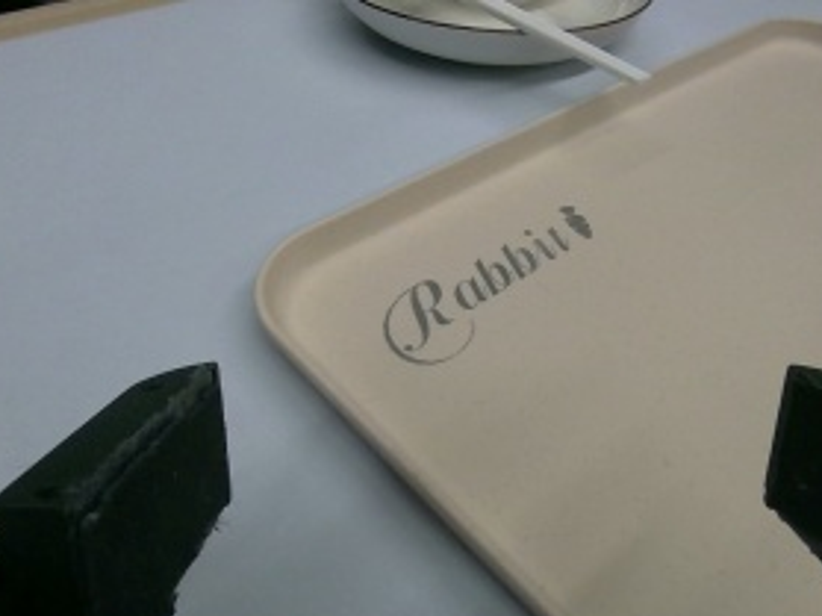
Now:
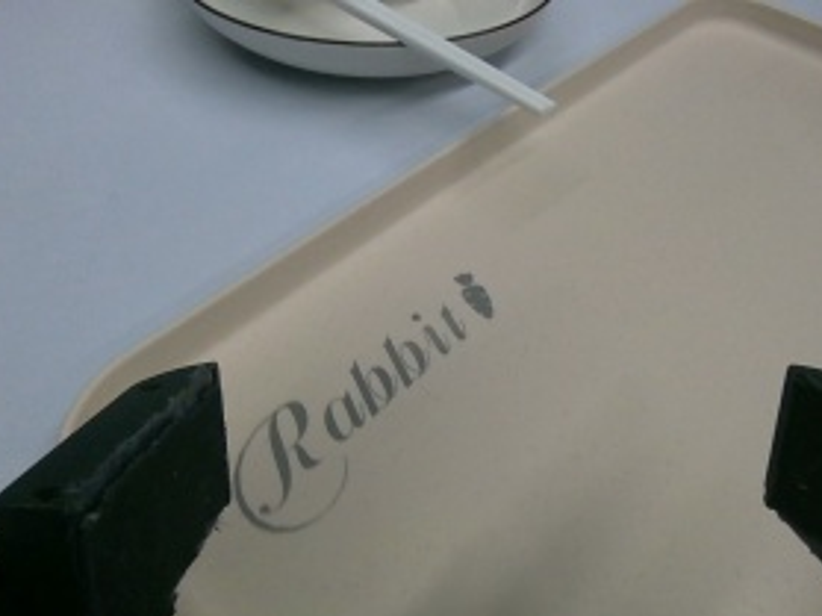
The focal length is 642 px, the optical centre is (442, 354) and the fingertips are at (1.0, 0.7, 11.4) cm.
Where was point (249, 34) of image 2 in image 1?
[388, 20]
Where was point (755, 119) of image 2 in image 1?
out of view
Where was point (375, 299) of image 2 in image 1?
[492, 219]
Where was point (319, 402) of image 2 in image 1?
[450, 282]
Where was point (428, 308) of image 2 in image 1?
[537, 227]
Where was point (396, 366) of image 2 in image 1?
[512, 264]
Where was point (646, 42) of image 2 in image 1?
[729, 49]
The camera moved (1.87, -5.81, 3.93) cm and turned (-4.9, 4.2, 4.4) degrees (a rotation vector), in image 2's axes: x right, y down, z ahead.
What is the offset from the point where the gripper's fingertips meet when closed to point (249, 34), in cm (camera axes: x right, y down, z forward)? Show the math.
Same point in image 1: (388, 20)
Lens distortion: small
Corrected for the turn = (388, 20) rotated by (4.9, -4.2, -4.4) degrees = (307, -50)
Shift in y = -50 − 34 = -84 px
Pixels from centre = -50 − 354 = -404 px
Depth = (focal length × move down − pixels from centre × move ahead) / shift = (642 × (-5.81) − (-404) × 3.93) / (-84) = (-3730.02 − (-1587.72)) / (-84) = -2142.3 / (-84) = 25.5 cm
Right of the camera = (x − centre x) × depth / focal length = (249 − 442) × 25.5 / 642 = -7.7 cm
Down from the camera = (y − centre y) × depth / focal length = (34 − 354) × 25.5 / 642 = -12.7 cm
From the fingertips = (right, down, depth) − fingertips = (-7.7, -12.7, 25.5) − (1.0, 0.7, 11.4) = (-8.7, -13.4, 14.1) cm
Between the fingers? no
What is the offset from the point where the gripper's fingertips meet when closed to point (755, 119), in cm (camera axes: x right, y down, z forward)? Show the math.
Same point in image 1: out of view, so can't triangulate
Depth by eye ≈ 28.5 cm
Right of the camera = (x − centre x) × depth / focal length = (755 − 442) × 28.5 / 642 = 13.9 cm
Down from the camera = (y − centre y) × depth / focal length = (119 − 354) × 28.5 / 642 = -10.4 cm
From the fingertips = (right, down, depth) − fingertips = (13.9, -10.4, 28.5) − (1.0, 0.7, 11.4) = (12.9, -11.1, 17.1) cm
Between the fingers? no
